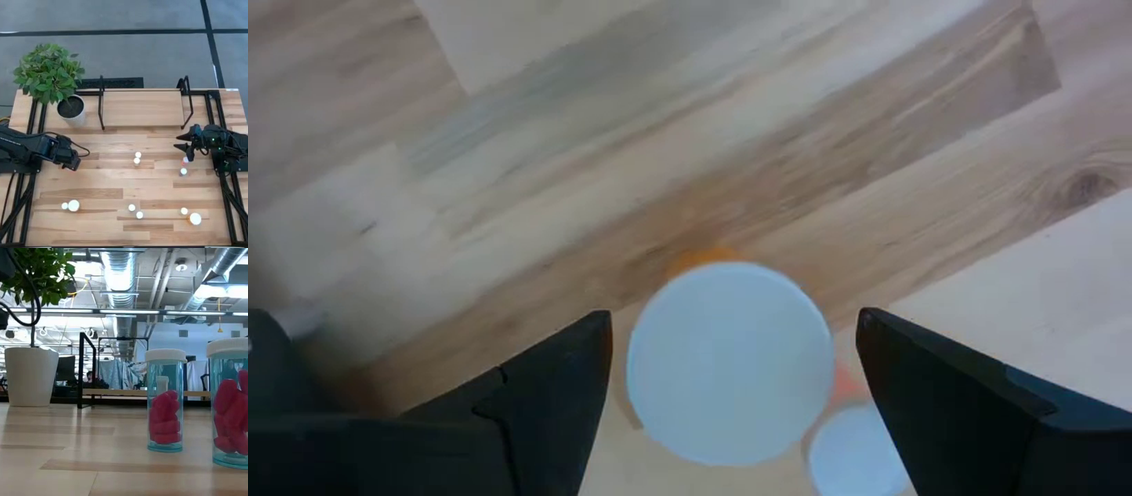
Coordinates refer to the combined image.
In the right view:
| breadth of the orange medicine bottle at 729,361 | 4 cm |
